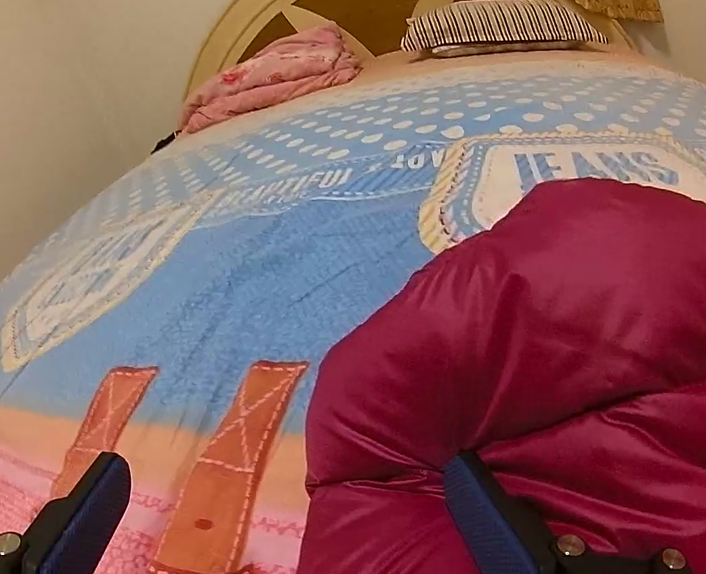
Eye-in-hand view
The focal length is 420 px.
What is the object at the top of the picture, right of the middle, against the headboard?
It is a pillow with dark and light stripes.
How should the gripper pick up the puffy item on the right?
Pinch a fold of fabric and lift gently.
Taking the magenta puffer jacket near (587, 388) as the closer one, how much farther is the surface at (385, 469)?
2 centimeters
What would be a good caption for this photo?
A robot gripper reaches toward a shiny, puffy item on a bed with a denim-style printed cover.
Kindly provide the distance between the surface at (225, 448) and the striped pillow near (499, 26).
129 centimeters
